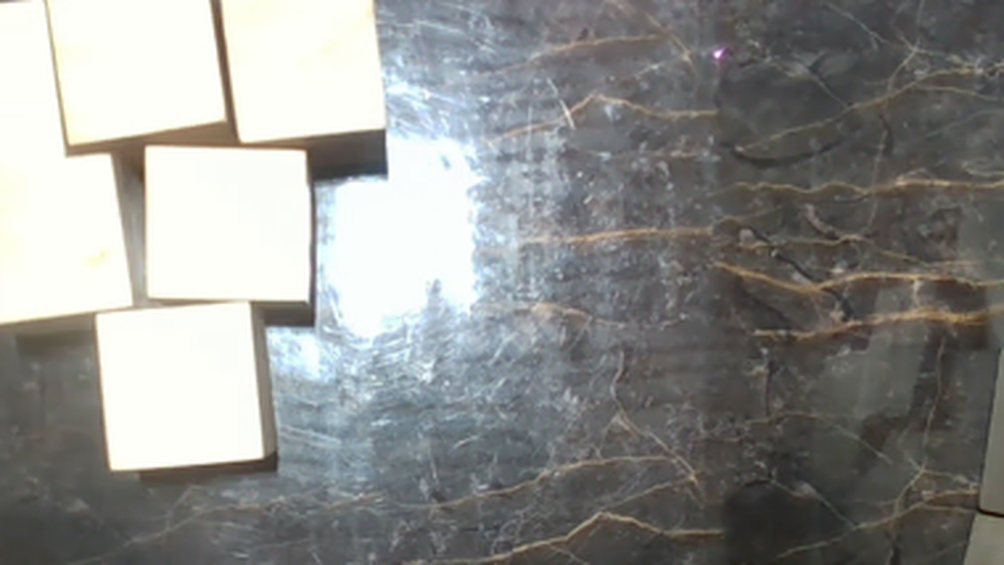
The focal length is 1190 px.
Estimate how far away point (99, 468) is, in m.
0.42
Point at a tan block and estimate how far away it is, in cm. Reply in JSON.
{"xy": [133, 27], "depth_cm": 37.2}
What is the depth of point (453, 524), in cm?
42.4
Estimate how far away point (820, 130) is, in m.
0.42
